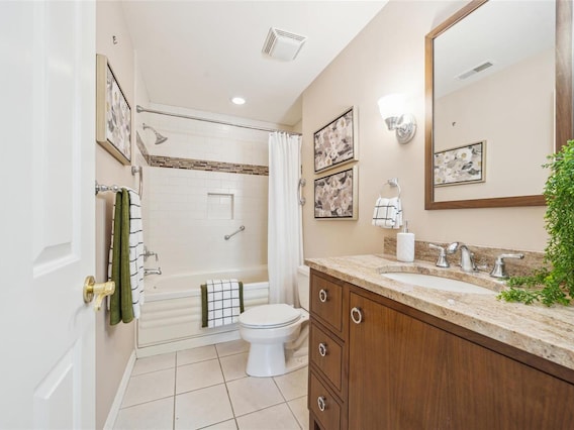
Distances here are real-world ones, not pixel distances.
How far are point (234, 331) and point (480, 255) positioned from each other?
6.60 ft

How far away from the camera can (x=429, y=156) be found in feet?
4.03

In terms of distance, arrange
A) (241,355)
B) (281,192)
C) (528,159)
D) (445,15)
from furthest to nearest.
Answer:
(281,192), (241,355), (445,15), (528,159)

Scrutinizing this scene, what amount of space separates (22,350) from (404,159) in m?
1.54

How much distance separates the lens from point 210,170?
117 inches

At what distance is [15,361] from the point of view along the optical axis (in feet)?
1.13

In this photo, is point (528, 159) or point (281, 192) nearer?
point (528, 159)

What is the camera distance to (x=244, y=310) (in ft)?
7.39

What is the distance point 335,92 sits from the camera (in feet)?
6.52

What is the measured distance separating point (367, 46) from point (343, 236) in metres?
1.31

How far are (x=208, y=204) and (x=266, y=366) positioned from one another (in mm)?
1918

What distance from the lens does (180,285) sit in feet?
8.97

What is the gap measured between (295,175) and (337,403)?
6.18 feet

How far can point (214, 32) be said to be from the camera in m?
1.68

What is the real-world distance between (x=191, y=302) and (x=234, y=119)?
2.12 meters

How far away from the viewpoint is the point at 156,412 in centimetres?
141

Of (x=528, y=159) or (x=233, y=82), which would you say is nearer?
(x=528, y=159)

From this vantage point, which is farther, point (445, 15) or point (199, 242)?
point (199, 242)

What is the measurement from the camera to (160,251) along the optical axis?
2.75m

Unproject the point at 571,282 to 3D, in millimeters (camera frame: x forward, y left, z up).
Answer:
(621, -698, -165)

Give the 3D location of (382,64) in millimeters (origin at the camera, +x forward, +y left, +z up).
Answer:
(1536, -583, 927)

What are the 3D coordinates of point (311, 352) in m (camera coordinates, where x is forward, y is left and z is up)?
(1.23, -0.12, -0.68)

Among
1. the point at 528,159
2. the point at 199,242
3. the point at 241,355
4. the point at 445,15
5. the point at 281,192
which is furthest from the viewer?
the point at 199,242
